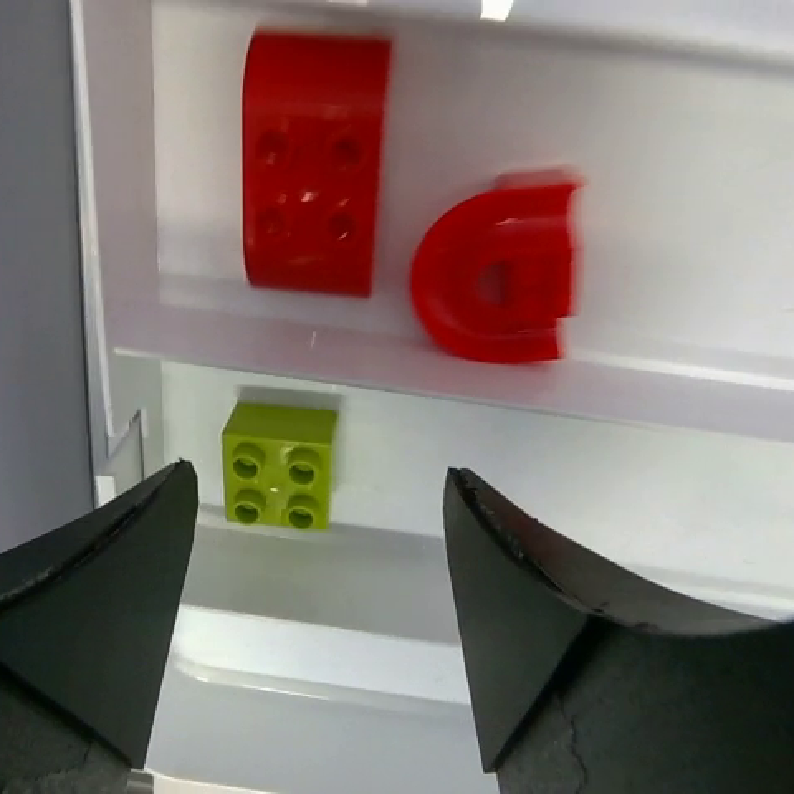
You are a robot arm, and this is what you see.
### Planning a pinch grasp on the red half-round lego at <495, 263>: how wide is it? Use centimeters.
Around 3.8 cm

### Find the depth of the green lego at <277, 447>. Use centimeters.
Around 18.3 cm

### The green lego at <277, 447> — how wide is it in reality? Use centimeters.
Around 3.1 cm

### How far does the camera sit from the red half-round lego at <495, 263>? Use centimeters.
Around 16.2 cm

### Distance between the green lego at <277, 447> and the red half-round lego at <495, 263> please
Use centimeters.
Around 7.7 cm

